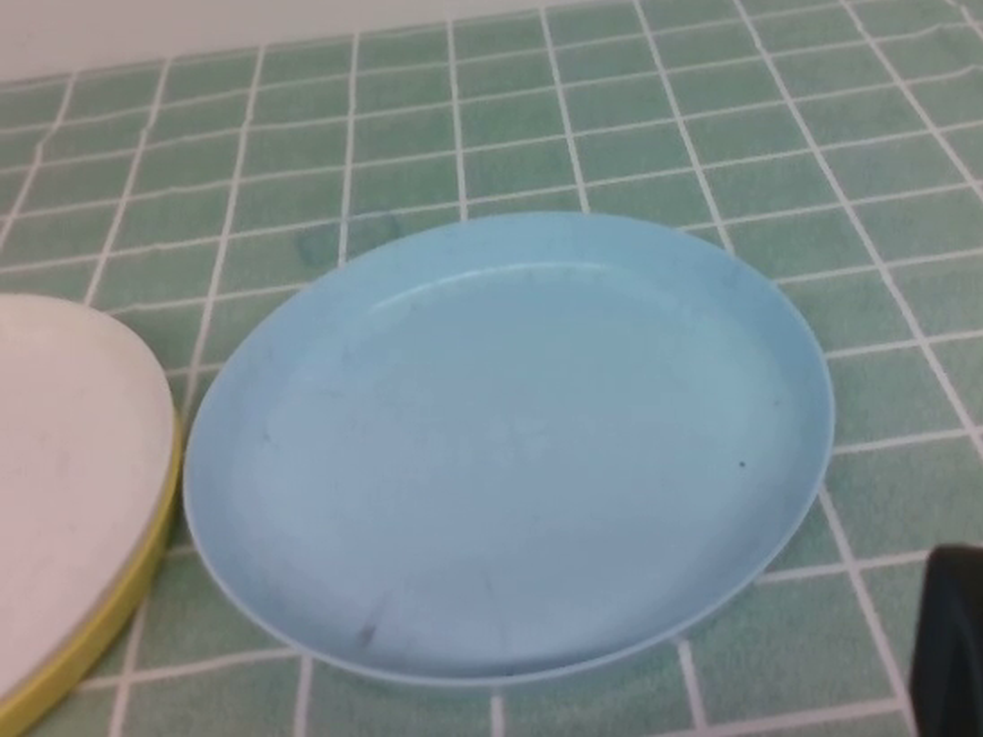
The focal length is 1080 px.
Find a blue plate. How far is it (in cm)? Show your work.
Pixel: (512, 443)
Edge pixels: (186, 504), (833, 392)
Apparent span = √((833 - 186)² + (504 - 392)²) = 657 px
Actual span ≈ 19.0 cm
Depth = focal length · actual span / apparent span = 1080 · 19.0 / 657 = 31.2 cm
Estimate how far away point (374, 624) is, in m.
0.290
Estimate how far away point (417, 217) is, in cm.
42.2
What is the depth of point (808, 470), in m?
0.305
